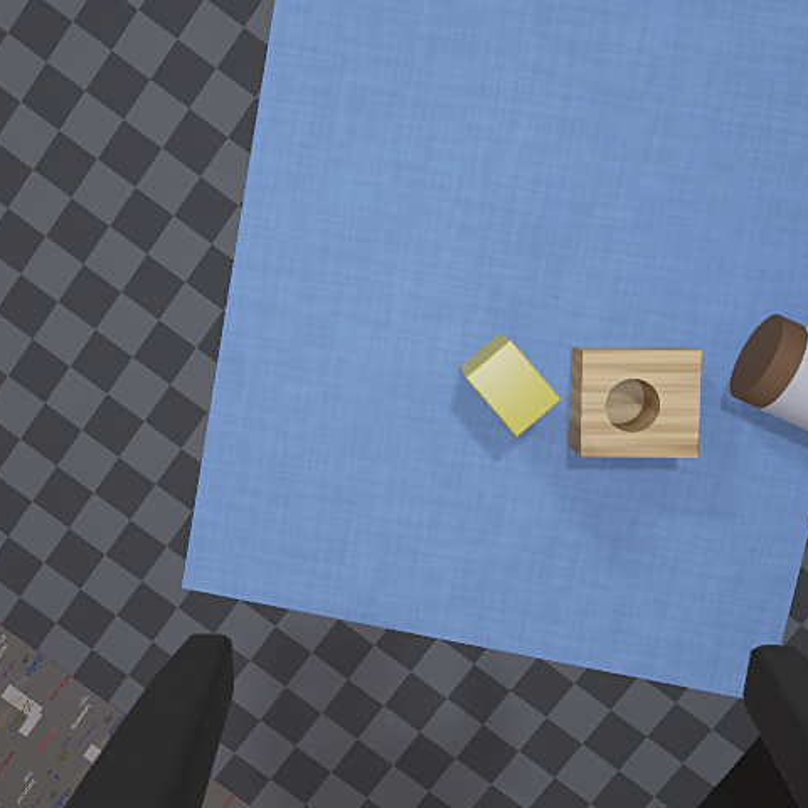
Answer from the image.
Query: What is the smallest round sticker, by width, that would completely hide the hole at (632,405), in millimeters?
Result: 31
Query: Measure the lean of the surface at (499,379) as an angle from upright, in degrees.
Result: 90
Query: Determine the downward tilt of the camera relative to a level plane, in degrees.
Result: 83
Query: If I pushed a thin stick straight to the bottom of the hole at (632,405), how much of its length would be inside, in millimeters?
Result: 39
